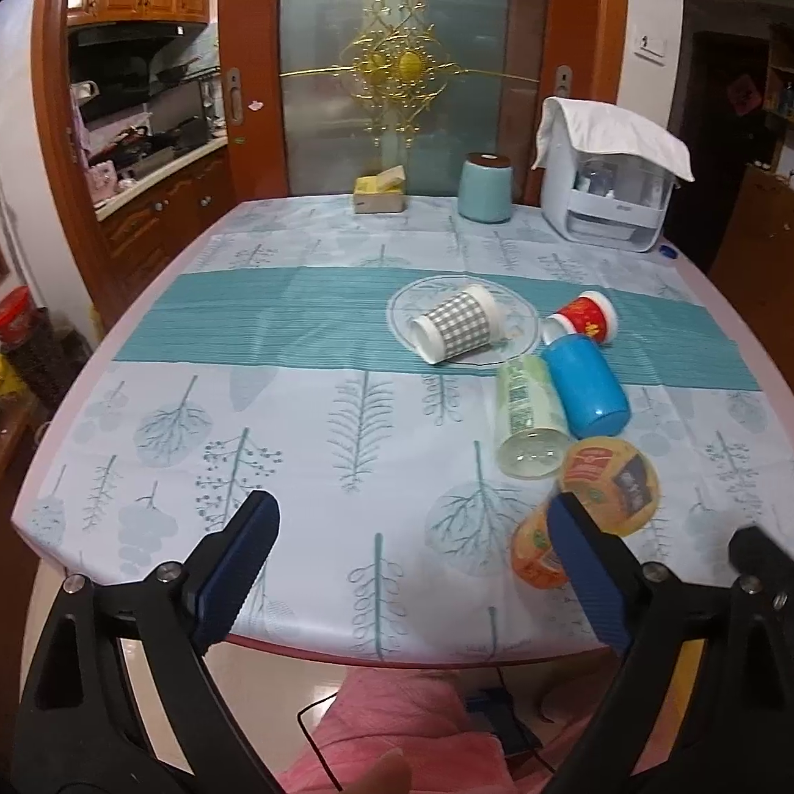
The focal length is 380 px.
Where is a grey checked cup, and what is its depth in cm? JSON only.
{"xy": [458, 324], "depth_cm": 42.3}
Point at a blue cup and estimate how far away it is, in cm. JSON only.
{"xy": [586, 388], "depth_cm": 36.2}
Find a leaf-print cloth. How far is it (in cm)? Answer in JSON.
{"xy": [302, 428], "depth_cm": 38.4}
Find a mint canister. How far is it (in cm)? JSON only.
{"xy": [485, 187], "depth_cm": 72.0}
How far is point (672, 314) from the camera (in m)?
0.583
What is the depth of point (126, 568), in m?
0.253
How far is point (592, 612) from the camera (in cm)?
7.4
